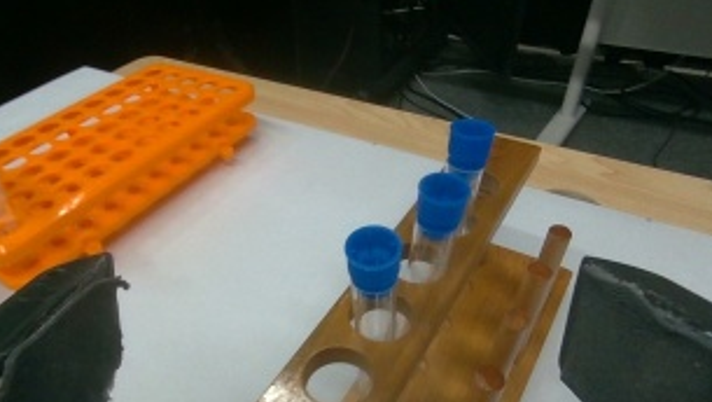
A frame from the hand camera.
Estimate the blue cap at [374, 246]'s real width, not how big it looks in the image. Give it in centimeters. Format: JSON
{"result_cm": 1.5}
I'm wondering how far the blue cap at [374, 246] is from the orange rack at [87, 167]. Give it in centimeters. Format: JSON
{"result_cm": 26.0}
